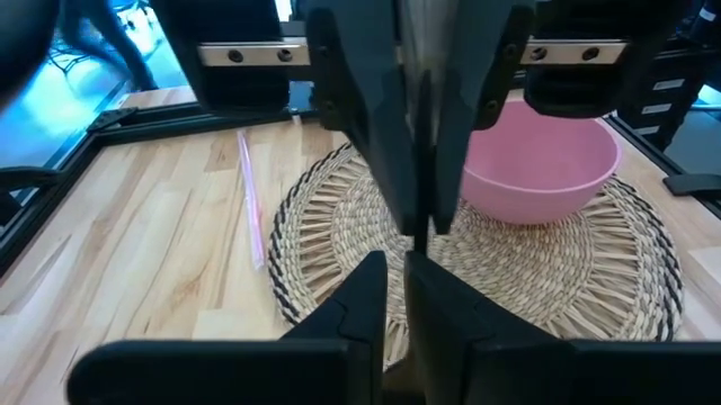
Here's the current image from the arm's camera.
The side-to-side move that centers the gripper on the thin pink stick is 14.6 cm to the left.
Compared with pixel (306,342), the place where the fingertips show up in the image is higher.
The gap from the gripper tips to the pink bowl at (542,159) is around 33.0 cm.
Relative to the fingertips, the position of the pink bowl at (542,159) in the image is higher.
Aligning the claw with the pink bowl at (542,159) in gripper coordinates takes 17.6 cm to the right and 2.8 cm down.
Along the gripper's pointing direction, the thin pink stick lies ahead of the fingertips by 32.1 cm.
